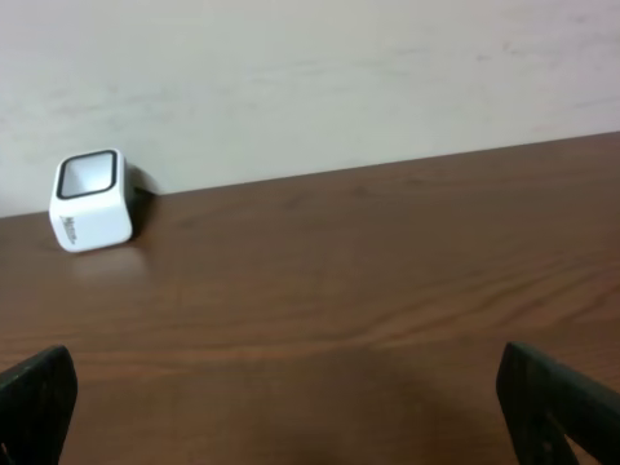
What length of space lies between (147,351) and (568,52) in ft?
1.97

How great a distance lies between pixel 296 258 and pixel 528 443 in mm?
337

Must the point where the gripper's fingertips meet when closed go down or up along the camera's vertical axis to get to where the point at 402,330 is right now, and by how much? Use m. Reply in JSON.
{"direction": "down", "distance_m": 0.039}

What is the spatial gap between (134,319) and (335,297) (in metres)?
0.18

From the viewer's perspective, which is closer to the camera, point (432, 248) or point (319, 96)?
point (432, 248)

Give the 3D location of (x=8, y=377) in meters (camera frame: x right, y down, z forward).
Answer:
(-0.055, 0.027, 0.073)

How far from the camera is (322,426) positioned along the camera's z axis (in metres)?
0.26

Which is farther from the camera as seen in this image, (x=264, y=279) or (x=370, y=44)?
(x=370, y=44)

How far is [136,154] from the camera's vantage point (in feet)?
1.84

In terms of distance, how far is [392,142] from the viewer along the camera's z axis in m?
0.58

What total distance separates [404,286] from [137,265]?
0.909 ft

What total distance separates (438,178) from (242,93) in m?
0.27

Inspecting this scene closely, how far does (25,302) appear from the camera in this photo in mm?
404

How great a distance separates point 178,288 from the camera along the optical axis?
0.40 m

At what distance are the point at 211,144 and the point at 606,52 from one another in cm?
51.9

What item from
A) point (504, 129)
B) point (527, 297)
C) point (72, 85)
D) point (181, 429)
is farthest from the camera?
point (504, 129)

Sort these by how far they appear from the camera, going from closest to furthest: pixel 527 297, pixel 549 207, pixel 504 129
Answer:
pixel 527 297 → pixel 549 207 → pixel 504 129

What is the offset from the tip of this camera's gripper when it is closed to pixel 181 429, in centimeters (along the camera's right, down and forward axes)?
(-7.7, 9.4, 17.3)

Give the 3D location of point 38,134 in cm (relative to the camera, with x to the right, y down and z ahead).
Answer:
(-36.6, -13.1, 53.6)

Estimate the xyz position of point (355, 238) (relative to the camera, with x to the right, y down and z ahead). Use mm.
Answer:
(47, 6, 439)

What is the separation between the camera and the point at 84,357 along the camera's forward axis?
13.09 inches

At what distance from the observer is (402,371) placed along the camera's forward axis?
11.43 inches

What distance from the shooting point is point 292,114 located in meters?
0.55

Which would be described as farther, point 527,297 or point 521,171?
point 521,171

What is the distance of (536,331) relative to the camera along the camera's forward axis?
0.31m

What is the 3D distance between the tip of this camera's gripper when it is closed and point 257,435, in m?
0.19

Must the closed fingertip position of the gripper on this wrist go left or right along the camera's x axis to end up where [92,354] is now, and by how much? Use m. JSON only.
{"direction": "left", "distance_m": 0.174}
